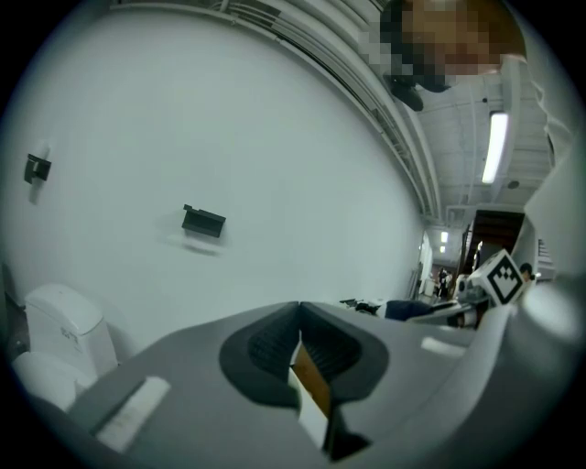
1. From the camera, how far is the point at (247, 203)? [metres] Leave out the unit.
0.66
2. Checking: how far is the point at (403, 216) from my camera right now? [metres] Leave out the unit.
1.81
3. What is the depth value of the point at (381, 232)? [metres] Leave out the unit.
1.40
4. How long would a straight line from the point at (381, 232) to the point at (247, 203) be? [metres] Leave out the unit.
1.42
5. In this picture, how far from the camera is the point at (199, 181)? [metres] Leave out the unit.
0.53
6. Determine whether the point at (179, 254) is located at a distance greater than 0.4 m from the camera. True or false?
True
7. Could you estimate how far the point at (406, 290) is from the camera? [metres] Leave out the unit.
2.74
